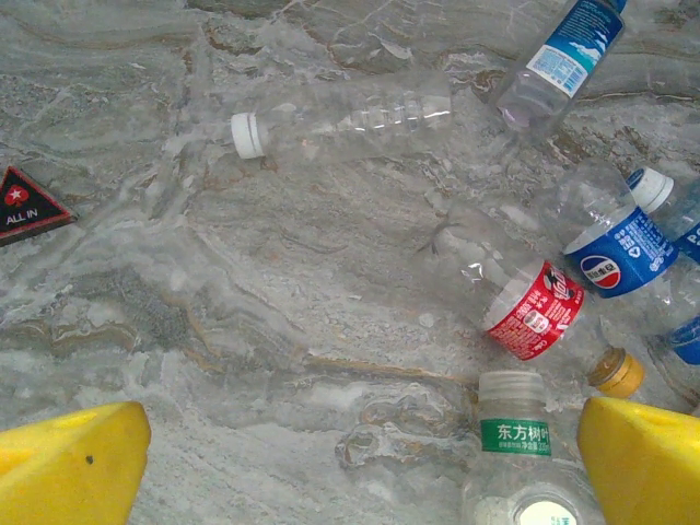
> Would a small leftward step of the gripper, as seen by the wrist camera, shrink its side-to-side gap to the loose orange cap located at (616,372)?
No.
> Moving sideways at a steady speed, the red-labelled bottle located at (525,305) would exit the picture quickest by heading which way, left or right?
Right.
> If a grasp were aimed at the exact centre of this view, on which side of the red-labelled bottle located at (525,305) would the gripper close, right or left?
Left.
